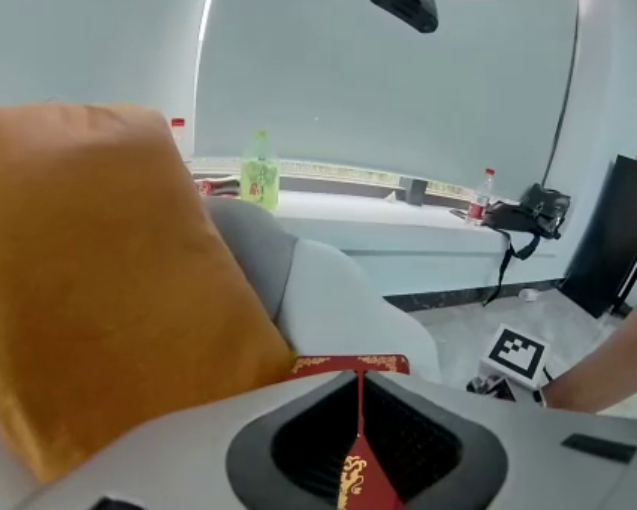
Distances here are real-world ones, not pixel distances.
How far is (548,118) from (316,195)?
1289 mm

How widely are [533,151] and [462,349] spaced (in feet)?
3.543

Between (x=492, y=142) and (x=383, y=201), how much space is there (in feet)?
1.922

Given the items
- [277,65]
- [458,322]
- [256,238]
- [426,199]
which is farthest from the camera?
[426,199]

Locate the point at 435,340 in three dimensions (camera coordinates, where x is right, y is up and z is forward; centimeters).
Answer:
(42.3, -31.8, 73.1)

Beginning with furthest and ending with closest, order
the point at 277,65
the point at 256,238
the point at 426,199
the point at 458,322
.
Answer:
the point at 426,199 > the point at 458,322 > the point at 277,65 > the point at 256,238

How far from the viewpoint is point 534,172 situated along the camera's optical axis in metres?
0.868

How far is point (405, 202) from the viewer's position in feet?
2.943

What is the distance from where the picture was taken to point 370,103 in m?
0.656

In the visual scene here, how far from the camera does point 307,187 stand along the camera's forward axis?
83.4 centimetres

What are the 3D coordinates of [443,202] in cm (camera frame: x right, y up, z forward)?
(58.3, 25.4, 95.6)

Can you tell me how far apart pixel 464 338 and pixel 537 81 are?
127.3 centimetres

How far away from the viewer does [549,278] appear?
1.004 metres

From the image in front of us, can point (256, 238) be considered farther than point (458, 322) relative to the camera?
No

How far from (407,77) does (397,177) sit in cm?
38.1

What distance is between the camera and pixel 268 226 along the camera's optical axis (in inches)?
19.21

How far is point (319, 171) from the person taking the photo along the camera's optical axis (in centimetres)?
80.2

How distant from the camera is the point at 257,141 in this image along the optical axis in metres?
0.514

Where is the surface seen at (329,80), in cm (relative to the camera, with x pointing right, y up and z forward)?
(1.7, 54.1, 60.6)

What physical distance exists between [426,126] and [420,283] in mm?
596

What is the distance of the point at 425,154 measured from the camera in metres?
0.765

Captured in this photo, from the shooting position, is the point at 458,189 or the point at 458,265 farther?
the point at 458,189

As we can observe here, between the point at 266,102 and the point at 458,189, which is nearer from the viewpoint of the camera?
the point at 266,102
